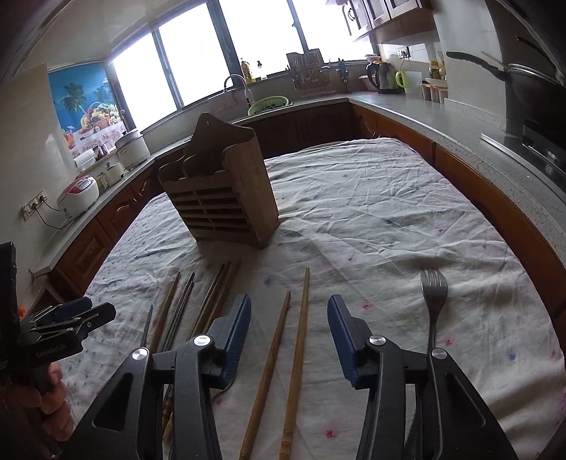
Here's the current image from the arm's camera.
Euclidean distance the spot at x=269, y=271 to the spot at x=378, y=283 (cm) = 12.5
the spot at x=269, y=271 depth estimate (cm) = 25.5
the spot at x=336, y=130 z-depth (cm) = 120.2
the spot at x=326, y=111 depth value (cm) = 112.6
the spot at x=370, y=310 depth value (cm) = 18.3
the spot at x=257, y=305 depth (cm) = 22.1
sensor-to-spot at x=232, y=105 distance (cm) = 155.3
